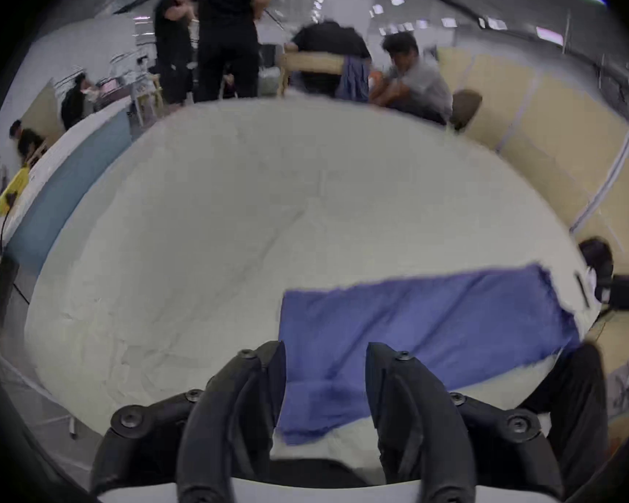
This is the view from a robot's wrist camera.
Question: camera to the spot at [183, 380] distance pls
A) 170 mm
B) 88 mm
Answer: A

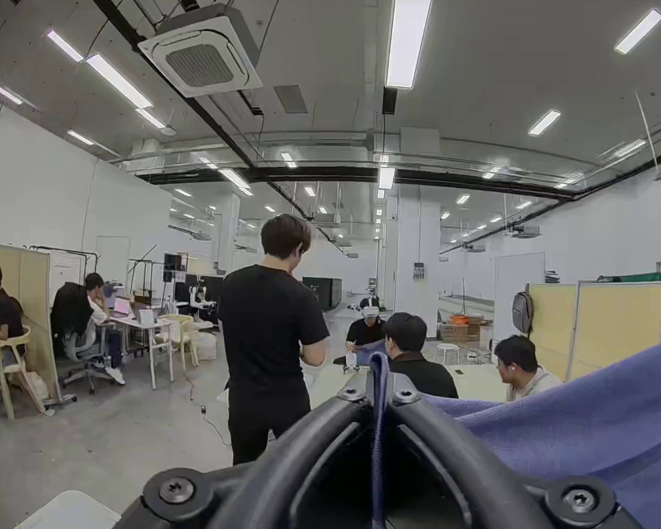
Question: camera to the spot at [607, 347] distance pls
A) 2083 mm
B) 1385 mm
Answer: B

